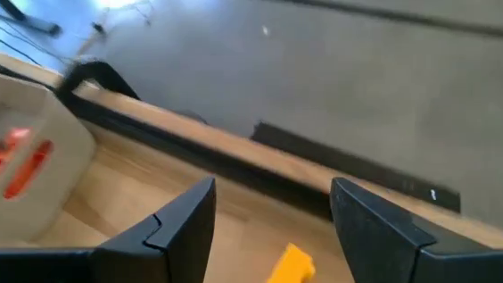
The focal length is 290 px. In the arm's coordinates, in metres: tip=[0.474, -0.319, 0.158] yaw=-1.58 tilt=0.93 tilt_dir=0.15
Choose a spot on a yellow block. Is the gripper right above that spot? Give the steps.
Yellow block: at (288, 273)
Going straight down, the gripper lands at: (296, 251)
Gap right in the picture ~ -0.007 m
Gap up in the picture ~ -0.015 m
Picture right, in the arm's axes = (cos(yaw), sin(yaw)) = (cos(-1.58), sin(-1.58)) = (-0.009, -1.000)
Picture up, in the arm's axes = (-sin(yaw), cos(yaw)) = (1.000, -0.009)
Move = gap right * picture right + gap up * picture up = -0.007 * (-0.009, -1.000) + (-0.015) * (1.000, -0.009) = (-0.015, 0.007) m
Target = tip + move = (0.474, -0.319) + (-0.015, 0.007) = (0.459, -0.312) m
Distance to move = sqrt((-0.015)**2 + 0.007**2) = 0.017 m
Lined up (within 0.02 m)? 0.017 < 0.02, so yes
